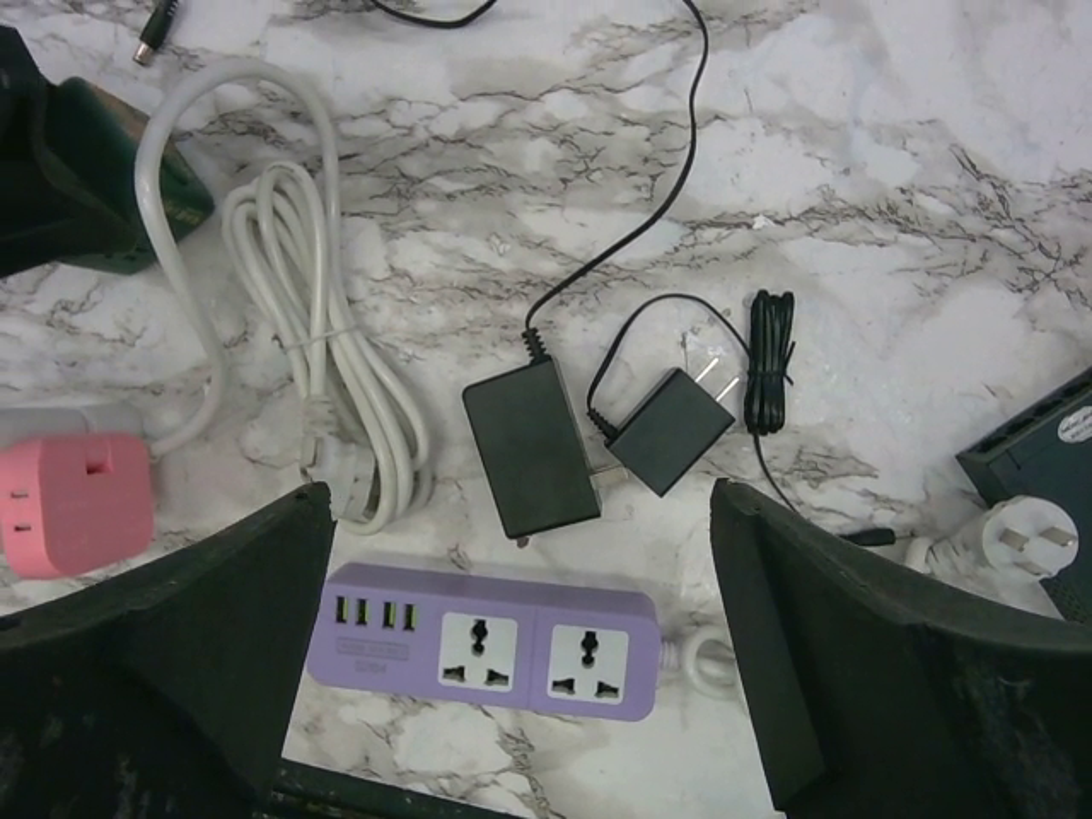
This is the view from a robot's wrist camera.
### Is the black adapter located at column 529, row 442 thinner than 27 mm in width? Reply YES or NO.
NO

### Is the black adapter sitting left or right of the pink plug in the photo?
right

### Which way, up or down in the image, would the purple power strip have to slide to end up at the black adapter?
up

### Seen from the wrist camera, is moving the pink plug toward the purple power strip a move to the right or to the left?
right

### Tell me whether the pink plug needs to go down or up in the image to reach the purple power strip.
down

